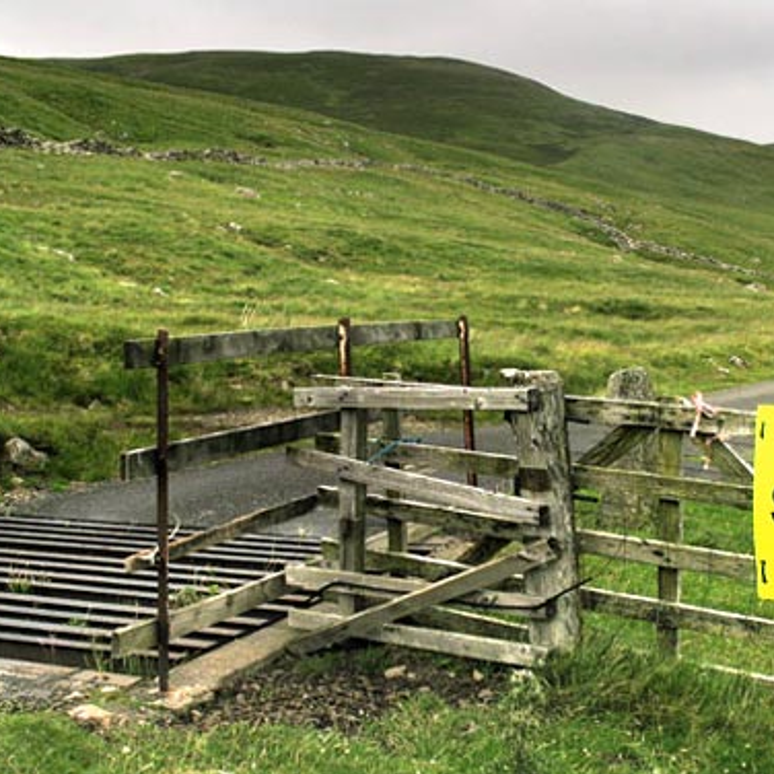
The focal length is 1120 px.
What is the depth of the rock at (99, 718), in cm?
630.1
